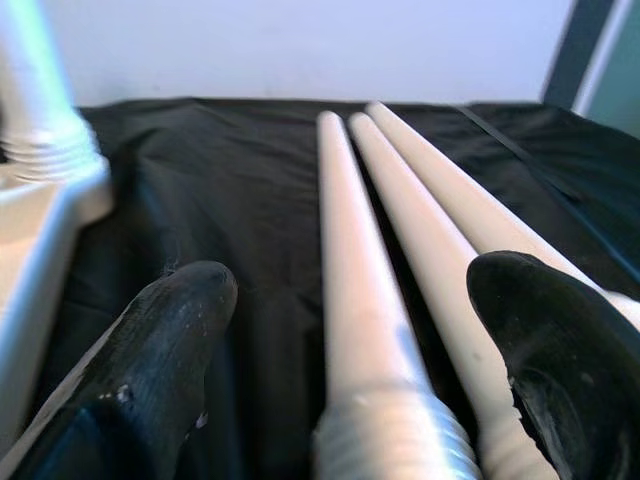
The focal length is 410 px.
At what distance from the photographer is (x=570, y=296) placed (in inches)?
2.80

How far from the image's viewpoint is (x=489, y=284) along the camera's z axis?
0.093 metres

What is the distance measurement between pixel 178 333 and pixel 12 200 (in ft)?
0.972

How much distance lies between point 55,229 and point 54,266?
3.2cm

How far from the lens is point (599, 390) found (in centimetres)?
6.1

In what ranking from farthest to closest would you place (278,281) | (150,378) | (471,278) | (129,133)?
1. (129,133)
2. (278,281)
3. (471,278)
4. (150,378)

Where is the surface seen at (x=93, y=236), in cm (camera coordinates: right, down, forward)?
(-16.7, 0.1, 29.8)

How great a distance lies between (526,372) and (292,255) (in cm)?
22.3

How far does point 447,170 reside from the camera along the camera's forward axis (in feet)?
1.055

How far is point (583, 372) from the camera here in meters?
0.063

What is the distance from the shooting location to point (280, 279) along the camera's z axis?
267 mm

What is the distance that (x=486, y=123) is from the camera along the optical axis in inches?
23.50

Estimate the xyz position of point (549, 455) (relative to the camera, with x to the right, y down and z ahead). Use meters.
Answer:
(0.045, 0.043, 0.078)

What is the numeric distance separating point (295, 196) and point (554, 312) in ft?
1.084

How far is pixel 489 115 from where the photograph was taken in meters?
0.601

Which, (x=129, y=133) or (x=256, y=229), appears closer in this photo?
(x=256, y=229)

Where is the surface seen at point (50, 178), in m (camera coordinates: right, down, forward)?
(-0.204, -0.043, 0.305)

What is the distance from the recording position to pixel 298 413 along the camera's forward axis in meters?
0.181

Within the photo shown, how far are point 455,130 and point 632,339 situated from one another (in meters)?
0.554

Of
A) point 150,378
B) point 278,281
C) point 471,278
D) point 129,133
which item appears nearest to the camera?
point 150,378

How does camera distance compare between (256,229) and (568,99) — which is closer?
(256,229)

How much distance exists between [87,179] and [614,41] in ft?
2.366

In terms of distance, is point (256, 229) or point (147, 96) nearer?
point (256, 229)
